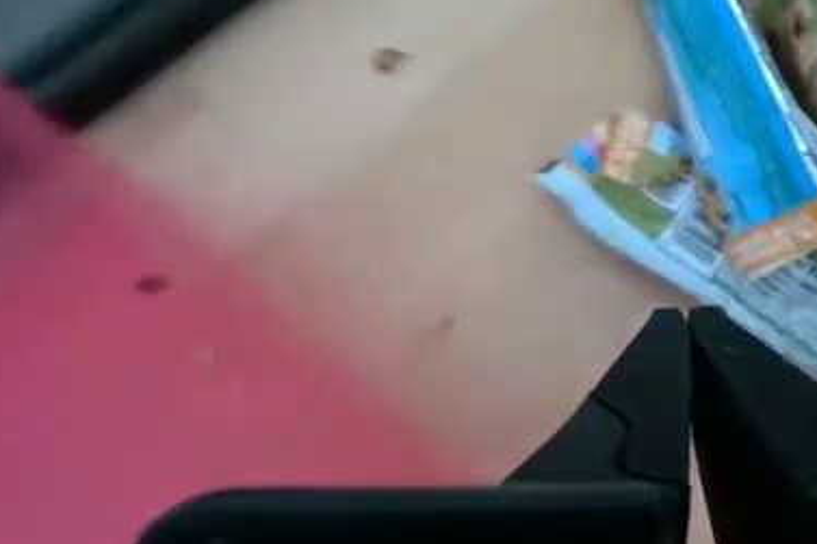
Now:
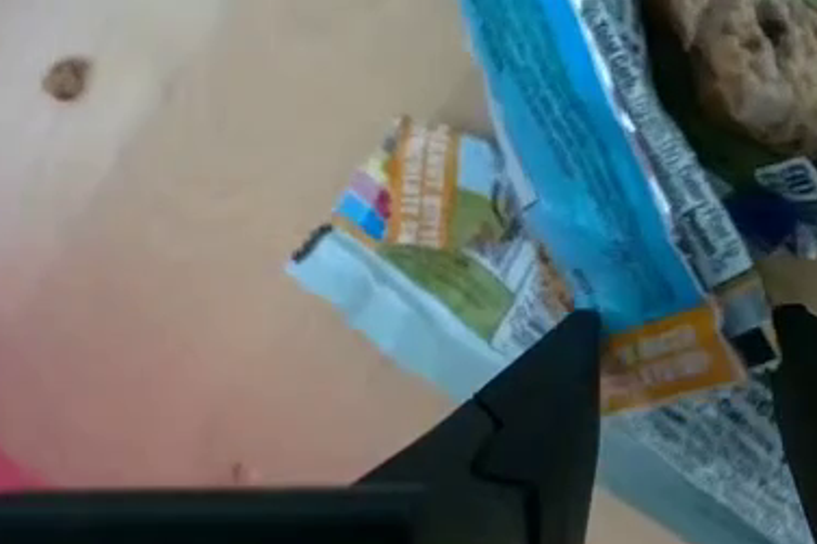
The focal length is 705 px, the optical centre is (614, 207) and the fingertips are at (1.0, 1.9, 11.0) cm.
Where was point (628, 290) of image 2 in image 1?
[767, 200]
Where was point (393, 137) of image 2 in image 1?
[616, 114]
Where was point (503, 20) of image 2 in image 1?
[710, 59]
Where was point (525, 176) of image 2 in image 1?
[706, 139]
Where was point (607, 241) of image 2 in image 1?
[758, 171]
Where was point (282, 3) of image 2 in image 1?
[542, 39]
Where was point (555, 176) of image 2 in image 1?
[728, 137]
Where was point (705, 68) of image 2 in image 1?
[812, 91]
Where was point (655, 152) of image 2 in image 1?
[796, 120]
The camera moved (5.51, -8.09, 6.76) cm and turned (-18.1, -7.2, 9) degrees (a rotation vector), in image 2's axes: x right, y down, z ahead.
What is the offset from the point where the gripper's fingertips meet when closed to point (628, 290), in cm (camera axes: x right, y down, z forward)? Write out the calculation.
Same point in image 1: (767, 200)
Lens distortion: small
Without the rotation = (767, 200) rotated by (18.1, 7.2, -9) degrees = (854, -70)
Parallax in y = -70 - 290 = -360 px
Pixels from centre = -70 - 207 = -277 px
Depth = (focal length * move down - pixels from centre * move ahead) / parallax = (705 * (-8.09) - (-277) * 6.76) / (-360) = (-5703.45 - (-1872.52)) / (-360) = -3830.93 / (-360) = 10.6 cm
Right of the camera = (x - centre x) * depth / focal length = (628 - 614) * 10.6 / 705 = 0.2 cm
Down from the camera = (y - centre y) * depth / focal length = (290 - 207) * 10.6 / 705 = 1.2 cm
From the fingertips = (right, down, depth) - fingertips = (0.2, 1.2, 10.6) - (1.0, 1.9, 11.0) = (-0.8, -0.7, -0.4) cm
Between the fingers? yes
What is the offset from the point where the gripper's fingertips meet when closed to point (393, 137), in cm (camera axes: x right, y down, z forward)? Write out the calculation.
Same point in image 1: (616, 114)
Lens distortion: small
Without the rotation = (616, 114) rotated by (18.1, 7.2, -9) degrees = (675, -138)
Parallax in x = 675 - 393 = 282 px
Pixels from centre = 675 - 614 = 61 px
Depth = (focal length * move right - pixels from centre * move ahead) / parallax = (705 * 5.51 - 61 * 6.76) / 282 = (3884.55 - 412.36) / 282 = 3472.19 / 282 = 12.3 cm
Right of the camera = (x - centre x) * depth / focal length = (393 - 614) * 12.3 / 705 = -3.9 cm
Down from the camera = (y - centre y) * depth / focal length = (137 - 207) * 12.3 / 705 = -1.2 cm
From the fingertips = (right, down, depth) - fingertips = (-3.9, -1.2, 12.3) - (1.0, 1.9, 11.0) = (-4.9, -3.1, 1.3) cm
Between the fingers? no
